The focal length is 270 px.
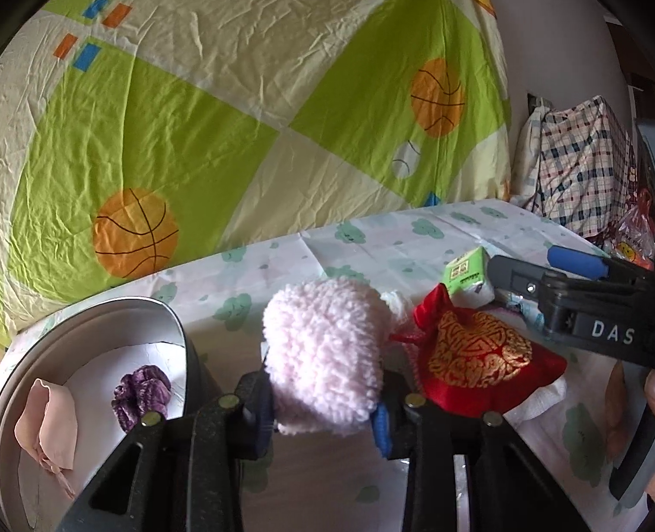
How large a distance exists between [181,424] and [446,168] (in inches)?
21.47

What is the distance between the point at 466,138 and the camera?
438 millimetres

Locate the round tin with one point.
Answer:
(14, 380)

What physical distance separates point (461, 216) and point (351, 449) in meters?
0.43

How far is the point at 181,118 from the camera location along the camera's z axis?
261mm

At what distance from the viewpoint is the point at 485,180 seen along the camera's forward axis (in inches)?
19.04

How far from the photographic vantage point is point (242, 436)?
0.206 feet

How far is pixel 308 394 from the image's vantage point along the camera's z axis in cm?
7.8

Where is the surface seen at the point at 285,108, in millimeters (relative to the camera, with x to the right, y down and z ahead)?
(-56, -218, 313)

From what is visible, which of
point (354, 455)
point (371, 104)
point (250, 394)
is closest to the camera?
point (250, 394)

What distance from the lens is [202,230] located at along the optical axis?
364 mm

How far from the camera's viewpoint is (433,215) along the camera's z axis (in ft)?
1.46

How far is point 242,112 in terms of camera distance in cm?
29.4

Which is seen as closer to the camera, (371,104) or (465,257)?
(465,257)

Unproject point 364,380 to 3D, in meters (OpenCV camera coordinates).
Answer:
(0.012, 0.036, 0.077)

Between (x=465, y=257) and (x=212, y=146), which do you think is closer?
(x=465, y=257)

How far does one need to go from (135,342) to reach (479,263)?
35.1 centimetres

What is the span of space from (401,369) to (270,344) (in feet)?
0.40
